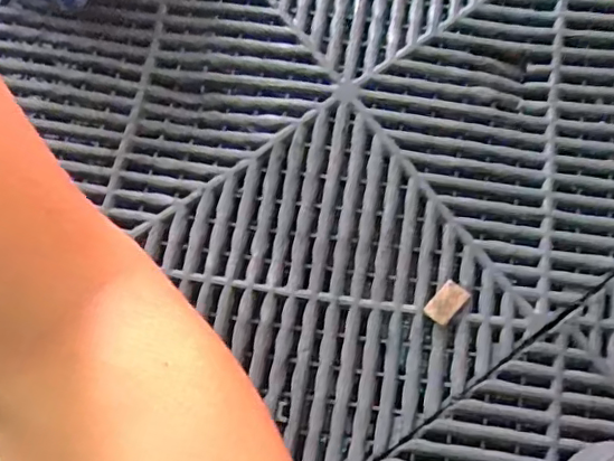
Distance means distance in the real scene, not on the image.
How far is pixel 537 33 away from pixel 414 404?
0.870 ft

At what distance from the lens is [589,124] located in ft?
1.362

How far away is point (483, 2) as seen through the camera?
0.441 meters

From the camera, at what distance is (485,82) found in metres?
0.426

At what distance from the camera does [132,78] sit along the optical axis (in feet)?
1.464

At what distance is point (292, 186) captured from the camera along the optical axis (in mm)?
422

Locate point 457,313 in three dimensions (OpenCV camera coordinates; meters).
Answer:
(0.094, 0.052, 0.385)

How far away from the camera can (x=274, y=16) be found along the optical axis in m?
0.445

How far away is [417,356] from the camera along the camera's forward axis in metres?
0.388

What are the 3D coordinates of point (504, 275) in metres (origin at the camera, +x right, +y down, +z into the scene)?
(0.125, 0.029, 0.392)

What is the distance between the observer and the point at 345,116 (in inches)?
16.79

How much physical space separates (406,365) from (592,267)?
132 millimetres

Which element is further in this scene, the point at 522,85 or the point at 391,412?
the point at 522,85

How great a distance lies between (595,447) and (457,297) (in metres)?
0.117

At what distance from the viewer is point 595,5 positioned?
1.409 ft

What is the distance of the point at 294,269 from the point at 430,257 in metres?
0.088

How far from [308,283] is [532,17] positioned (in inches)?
9.55

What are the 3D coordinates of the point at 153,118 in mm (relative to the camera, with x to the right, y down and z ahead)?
(-106, -78, 443)

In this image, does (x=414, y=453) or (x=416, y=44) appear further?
(x=416, y=44)

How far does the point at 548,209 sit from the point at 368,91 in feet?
0.472

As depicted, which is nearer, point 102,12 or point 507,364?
point 507,364
